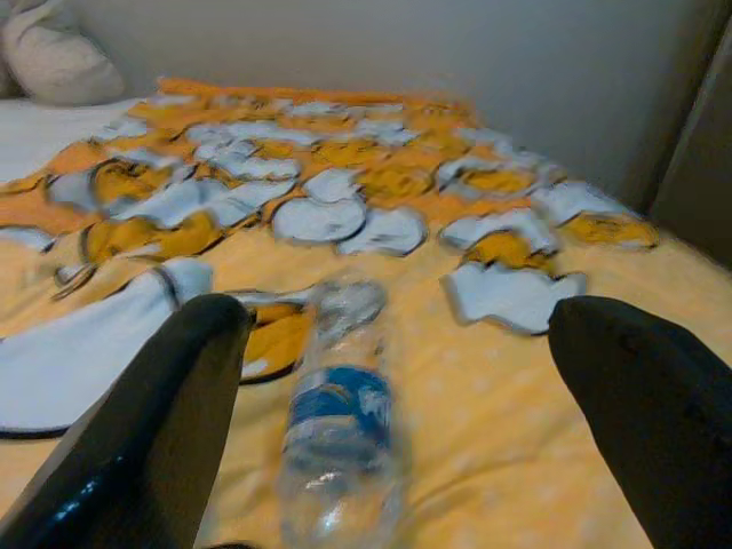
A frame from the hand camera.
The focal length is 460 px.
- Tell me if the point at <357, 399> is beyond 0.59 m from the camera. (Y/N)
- N
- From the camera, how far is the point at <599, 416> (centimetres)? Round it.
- 9 cm
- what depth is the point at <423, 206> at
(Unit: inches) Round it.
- 23 in
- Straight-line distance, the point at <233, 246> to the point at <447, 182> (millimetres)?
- 341 mm
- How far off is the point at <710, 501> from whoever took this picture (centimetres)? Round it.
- 6 cm
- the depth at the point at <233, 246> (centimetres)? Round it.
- 47 cm
